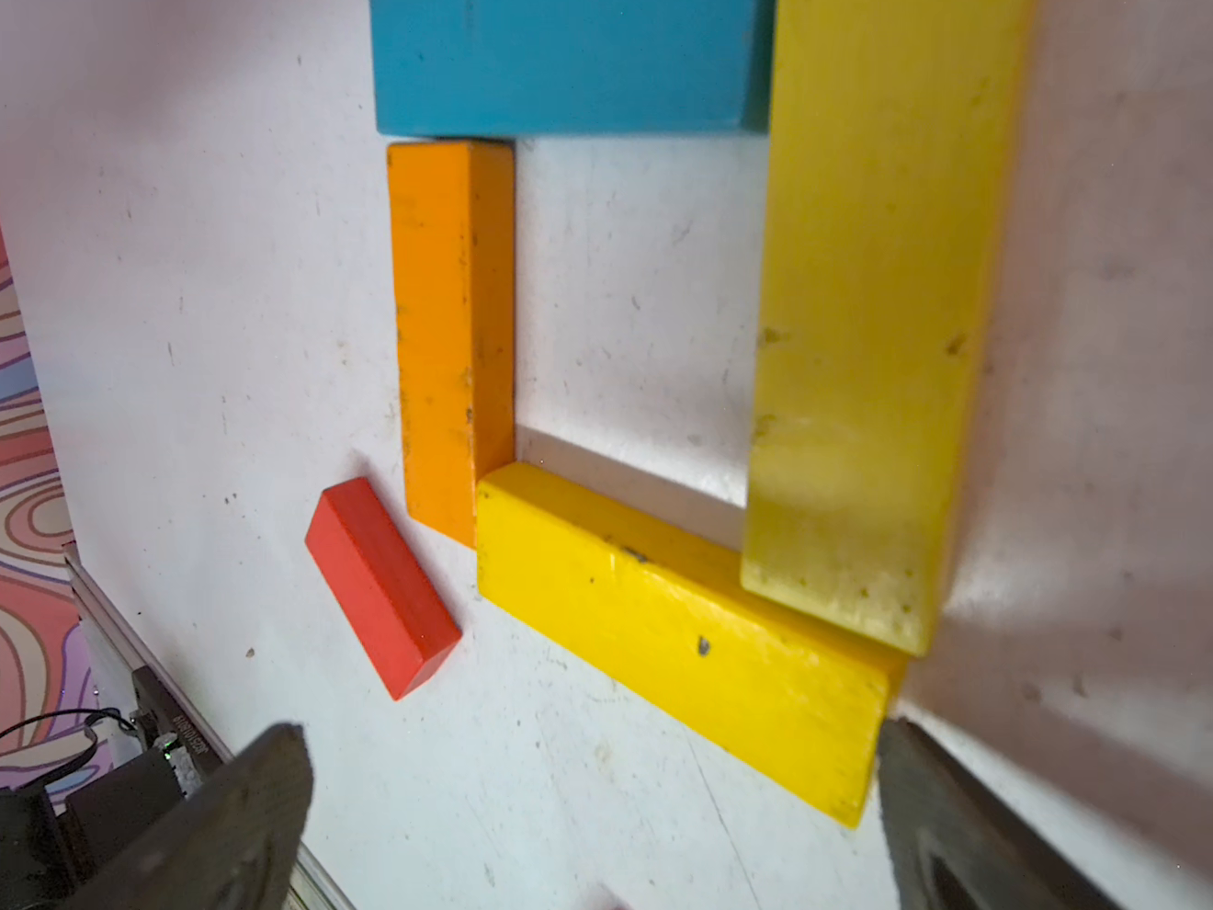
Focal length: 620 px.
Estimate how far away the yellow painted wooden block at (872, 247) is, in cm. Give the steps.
Actual size ≈ 3.0 cm
Edge pixels: (765, 232), (994, 266)
Size in pixels = √((994 - 765)² + (266 - 232)²) = 232 px
Distance from the camera = focal length × actual size / size in pixels = 620 × 3.0 / 232 = 8.0 cm
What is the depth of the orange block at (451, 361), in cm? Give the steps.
Actual size ≈ 8.8 cm
Edge pixels: (451, 142), (451, 538)
Size in pixels = 538 - 142 = 396 px
Distance from the camera = focal length × actual size / size in pixels = 620 × 8.8 / 396 = 13.8 cm
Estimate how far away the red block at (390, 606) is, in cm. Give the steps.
Actual size ≈ 6.1 cm
Edge pixels: (322, 493), (431, 673)
Size in pixels = √((431 - 322)² + (673 - 493)²) = 210 px
Distance from the camera = focal length × actual size / size in pixels = 620 × 6.1 / 210 = 18.0 cm
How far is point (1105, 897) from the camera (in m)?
0.062
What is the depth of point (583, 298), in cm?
13.4
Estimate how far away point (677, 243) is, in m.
0.117
